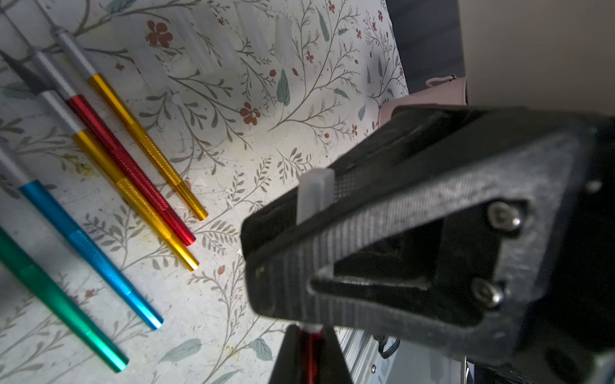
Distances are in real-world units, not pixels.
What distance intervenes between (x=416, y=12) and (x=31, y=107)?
0.540m

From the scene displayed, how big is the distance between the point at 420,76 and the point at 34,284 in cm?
58.2

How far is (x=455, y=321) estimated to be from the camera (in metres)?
0.066

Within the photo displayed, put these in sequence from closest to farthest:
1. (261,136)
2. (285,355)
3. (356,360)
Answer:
(285,355) < (261,136) < (356,360)

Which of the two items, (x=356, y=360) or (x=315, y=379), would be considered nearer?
(x=315, y=379)

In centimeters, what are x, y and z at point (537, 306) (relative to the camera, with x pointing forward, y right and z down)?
(6.3, 5.8, 2.7)

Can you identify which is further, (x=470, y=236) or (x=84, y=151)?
(x=84, y=151)

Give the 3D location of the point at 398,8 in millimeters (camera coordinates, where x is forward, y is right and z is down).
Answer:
(467, 168, -317)

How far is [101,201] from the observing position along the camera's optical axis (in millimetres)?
132

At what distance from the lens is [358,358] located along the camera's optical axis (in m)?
0.301

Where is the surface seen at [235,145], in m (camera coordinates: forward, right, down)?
(0.195, -0.056, -0.034)

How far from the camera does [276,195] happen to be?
0.728ft

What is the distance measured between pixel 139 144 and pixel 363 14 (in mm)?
356

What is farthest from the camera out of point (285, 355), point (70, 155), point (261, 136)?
point (261, 136)

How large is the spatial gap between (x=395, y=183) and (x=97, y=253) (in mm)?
146

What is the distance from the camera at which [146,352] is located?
14.2 centimetres

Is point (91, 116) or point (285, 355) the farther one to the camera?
point (91, 116)

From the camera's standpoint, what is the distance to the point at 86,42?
0.132 metres

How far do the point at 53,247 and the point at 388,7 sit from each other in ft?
1.858

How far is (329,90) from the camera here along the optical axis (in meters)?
0.292

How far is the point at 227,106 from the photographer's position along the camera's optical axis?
0.630ft

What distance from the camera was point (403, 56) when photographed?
501mm

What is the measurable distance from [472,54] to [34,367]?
0.697ft
